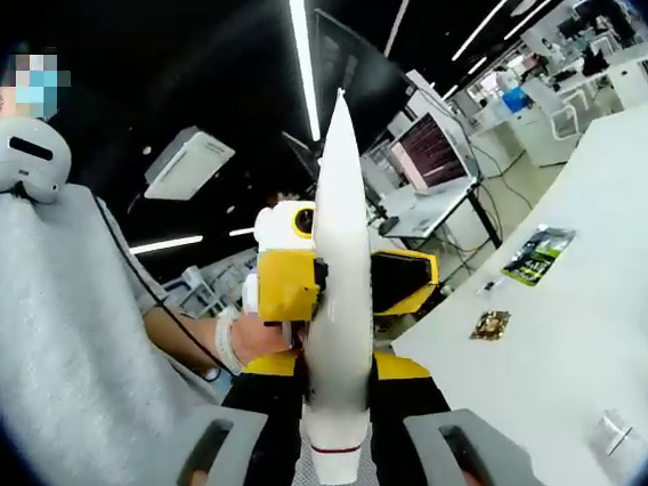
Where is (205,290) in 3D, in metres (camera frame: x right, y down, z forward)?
(-2.497, 0.992, 4.594)

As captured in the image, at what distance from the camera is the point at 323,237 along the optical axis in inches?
3.50

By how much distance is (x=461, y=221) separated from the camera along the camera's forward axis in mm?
1761

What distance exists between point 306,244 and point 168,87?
234.5cm

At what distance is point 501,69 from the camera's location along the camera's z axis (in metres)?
3.017

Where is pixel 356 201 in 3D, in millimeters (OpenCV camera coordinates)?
(12, -16, 89)

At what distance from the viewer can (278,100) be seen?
8.998 feet

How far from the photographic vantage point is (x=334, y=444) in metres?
0.084

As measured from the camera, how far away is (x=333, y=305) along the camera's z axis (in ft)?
0.276

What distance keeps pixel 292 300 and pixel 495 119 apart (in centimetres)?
344.7

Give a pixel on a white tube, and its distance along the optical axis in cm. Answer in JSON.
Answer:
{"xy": [341, 299], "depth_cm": 8.4}

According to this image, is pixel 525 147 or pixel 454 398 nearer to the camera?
pixel 454 398

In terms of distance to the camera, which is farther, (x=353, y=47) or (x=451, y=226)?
(x=451, y=226)

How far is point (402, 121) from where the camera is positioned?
4234mm

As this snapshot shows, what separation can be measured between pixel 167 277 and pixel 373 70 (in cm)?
581.3

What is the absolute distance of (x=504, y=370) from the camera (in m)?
0.217

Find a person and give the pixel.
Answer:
[58,322]

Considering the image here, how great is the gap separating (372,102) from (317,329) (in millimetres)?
726

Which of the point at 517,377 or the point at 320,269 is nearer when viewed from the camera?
the point at 320,269

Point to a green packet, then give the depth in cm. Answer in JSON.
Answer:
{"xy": [539, 254], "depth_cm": 32.2}
